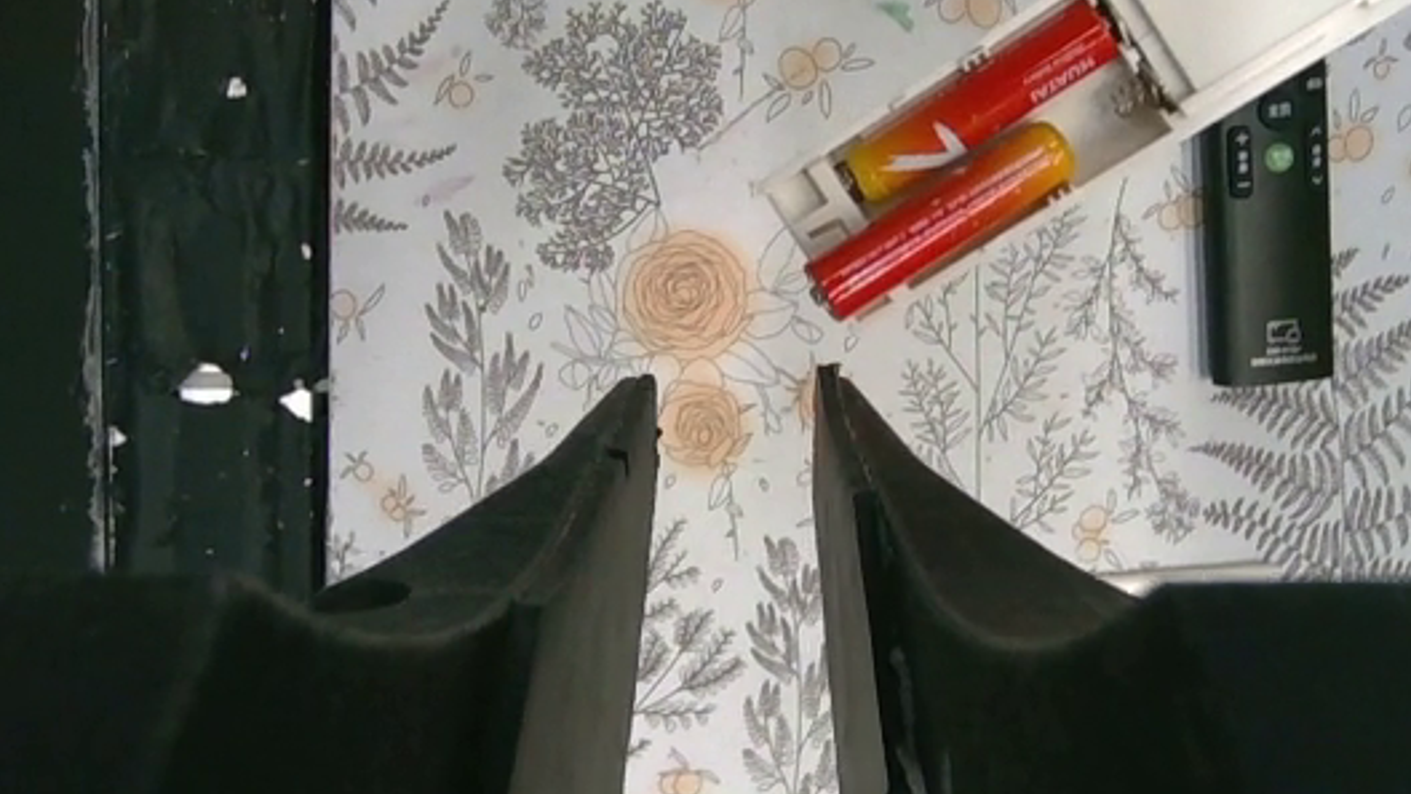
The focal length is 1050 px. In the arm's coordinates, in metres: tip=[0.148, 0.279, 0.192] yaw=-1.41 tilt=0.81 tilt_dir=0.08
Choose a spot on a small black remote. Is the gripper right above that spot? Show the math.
Small black remote: at (1262, 156)
Where the gripper would land: (690, 287)
Offset right in the picture ≈ 0.176 m
Offset up in the picture ≈ 0.041 m
Picture right, in the arm's axes = (cos(yaw), sin(yaw)) = (cos(-1.41), sin(-1.41)) = (0.160, -0.987)
Picture up, in the arm's axes = (-sin(yaw), cos(yaw)) = (0.987, 0.160)
Move = offset right × picture right + offset up × picture up = 0.176 × (0.160, -0.987) + 0.041 × (0.987, 0.160) = (0.069, -0.167) m
Target = tip + move = (0.148, 0.279) + (0.069, -0.167) = (0.217, 0.112) m
Distance to move = √(0.069² + (-0.167)²) = 0.181 m
Lined up (within 0.02 m)? 0.181 ≥ 0.02, so no
